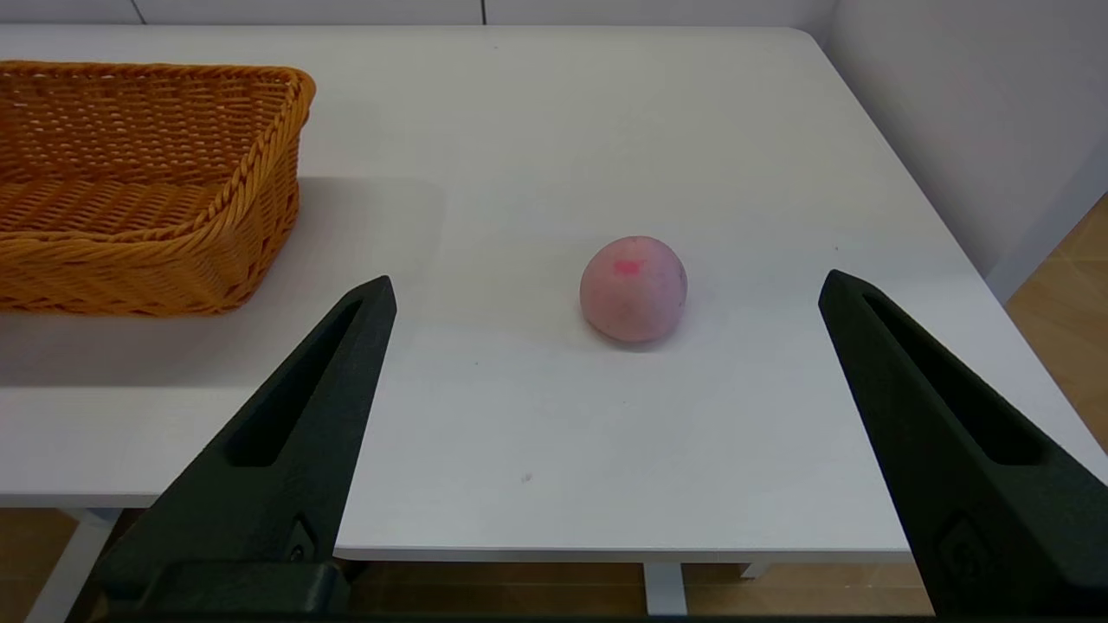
Which has the larger depth value, the white table at (554, 129) or the small pale-pink rounded peach at (633, 290)?
white table

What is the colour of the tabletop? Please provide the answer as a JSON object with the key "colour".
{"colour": "white"}

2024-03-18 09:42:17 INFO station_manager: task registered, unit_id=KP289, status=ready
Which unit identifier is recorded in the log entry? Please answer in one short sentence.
The recorded unit identifier is KP289.

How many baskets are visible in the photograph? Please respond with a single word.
One

Jaw opening for the small pale-pink rounded peach at (633, 290) (inches)?
2.3

i need the depth for the orange-brown woven wicker basket at (147, 186)
[inches]
15.8

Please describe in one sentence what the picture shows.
The picture shows a rounded pink object resting on a white table between two dark gripper fingers, with an orange-brown woven basket to the left.

